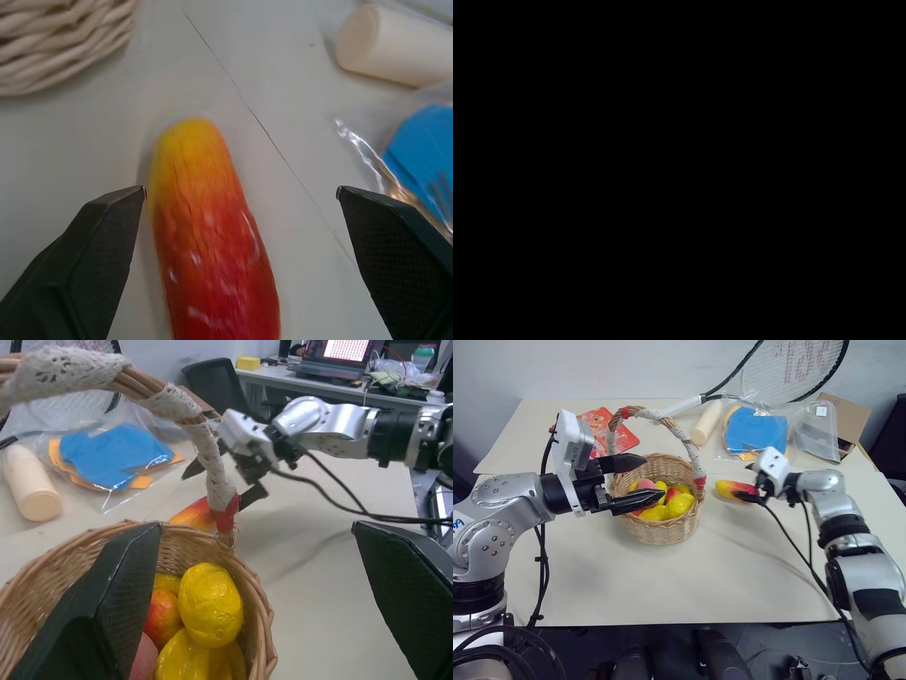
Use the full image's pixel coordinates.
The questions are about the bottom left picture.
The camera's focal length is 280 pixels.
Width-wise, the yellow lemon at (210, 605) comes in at 4.6 centimetres.
